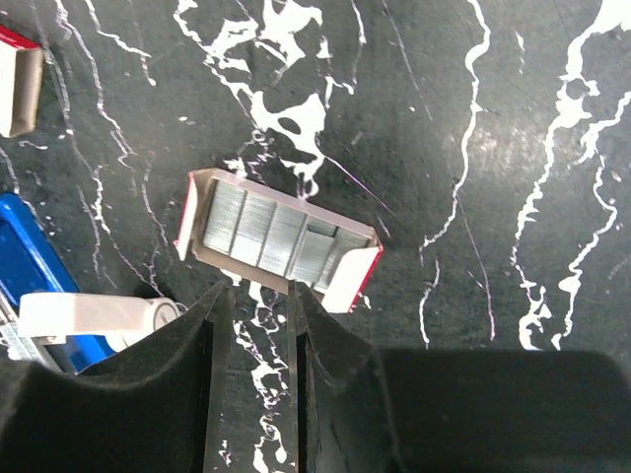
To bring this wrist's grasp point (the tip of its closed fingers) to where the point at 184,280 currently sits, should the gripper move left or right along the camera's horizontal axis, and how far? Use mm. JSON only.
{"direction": "left", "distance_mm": 44}

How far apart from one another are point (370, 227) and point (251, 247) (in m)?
0.051

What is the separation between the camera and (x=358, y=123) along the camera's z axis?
158mm

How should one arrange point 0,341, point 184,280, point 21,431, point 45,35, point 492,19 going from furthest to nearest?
point 0,341
point 184,280
point 45,35
point 492,19
point 21,431

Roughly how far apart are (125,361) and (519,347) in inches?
6.88

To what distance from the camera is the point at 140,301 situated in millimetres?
191

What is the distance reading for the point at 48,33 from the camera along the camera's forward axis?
0.514ft

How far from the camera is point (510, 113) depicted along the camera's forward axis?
149mm

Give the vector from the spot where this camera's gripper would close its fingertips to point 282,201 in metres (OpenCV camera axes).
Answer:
(0.007, -0.033, 0.022)

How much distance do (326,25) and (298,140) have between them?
0.041m

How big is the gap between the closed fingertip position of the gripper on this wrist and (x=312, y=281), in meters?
0.042

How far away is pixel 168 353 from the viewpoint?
8.1 cm

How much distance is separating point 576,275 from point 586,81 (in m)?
0.074

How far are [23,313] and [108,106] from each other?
87 mm

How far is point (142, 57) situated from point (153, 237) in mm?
80

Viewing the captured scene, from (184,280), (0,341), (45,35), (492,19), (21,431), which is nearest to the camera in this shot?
(21,431)

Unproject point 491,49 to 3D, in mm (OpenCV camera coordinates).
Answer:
(56, -59, 141)

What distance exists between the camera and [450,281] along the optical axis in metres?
0.184

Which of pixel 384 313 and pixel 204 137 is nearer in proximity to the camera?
pixel 204 137

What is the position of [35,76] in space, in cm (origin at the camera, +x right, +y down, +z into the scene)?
(-11.4, -6.5, 16.3)

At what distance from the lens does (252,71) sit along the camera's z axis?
0.504 ft

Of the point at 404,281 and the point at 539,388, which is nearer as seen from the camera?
the point at 539,388

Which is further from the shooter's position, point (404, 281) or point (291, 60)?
point (404, 281)

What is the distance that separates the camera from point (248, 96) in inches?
6.23

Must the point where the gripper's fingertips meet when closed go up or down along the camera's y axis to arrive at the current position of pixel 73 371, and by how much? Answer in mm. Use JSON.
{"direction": "down", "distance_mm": 57}

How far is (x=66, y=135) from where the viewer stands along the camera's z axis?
0.177 metres

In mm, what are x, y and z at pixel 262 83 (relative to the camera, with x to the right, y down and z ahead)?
(-20, -56, 155)
